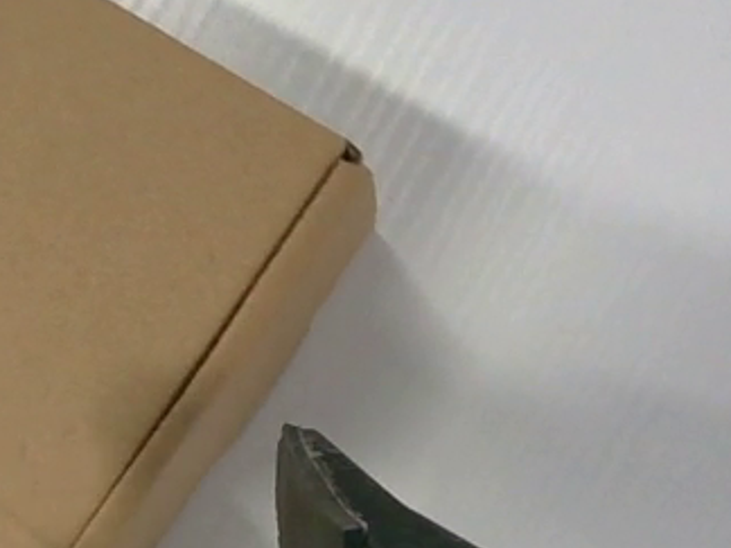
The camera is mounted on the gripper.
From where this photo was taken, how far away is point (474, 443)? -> Point (474, 443) sits about 21.9 centimetres away.
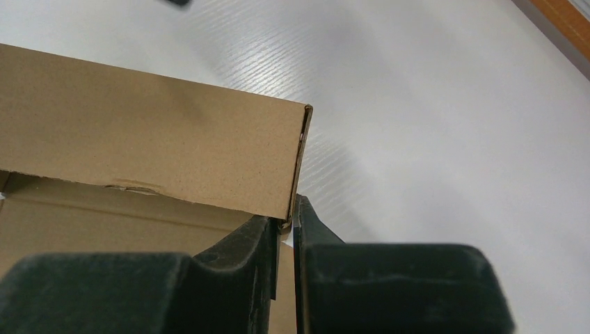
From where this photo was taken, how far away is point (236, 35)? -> Point (236, 35) sits about 23.5 centimetres away.
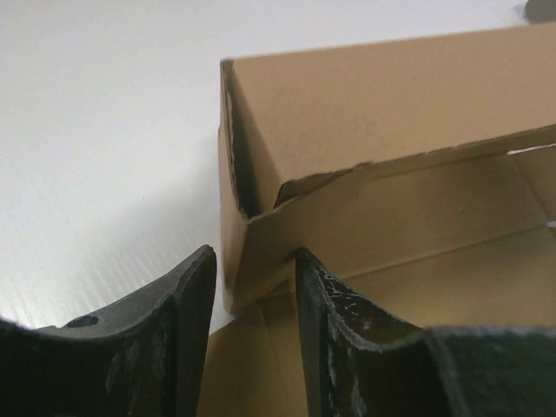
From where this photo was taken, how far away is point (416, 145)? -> Point (416, 145) sits about 10.0 centimetres away.
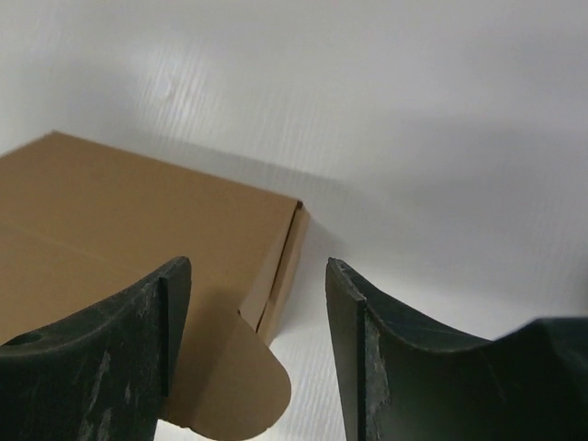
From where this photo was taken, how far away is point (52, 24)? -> Point (52, 24) sits about 31.5 centimetres away.
